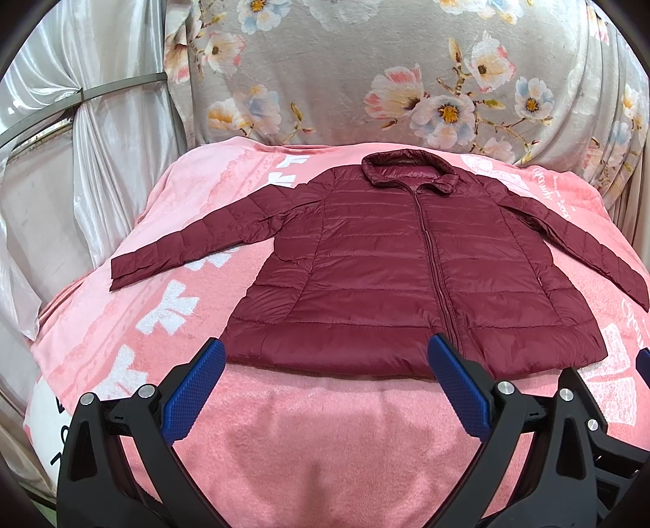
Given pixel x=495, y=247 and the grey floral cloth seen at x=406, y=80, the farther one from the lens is the grey floral cloth seen at x=406, y=80.
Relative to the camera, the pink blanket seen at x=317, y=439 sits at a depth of 7.5 inches.
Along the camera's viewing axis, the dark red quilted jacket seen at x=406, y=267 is 12.8 inches out.
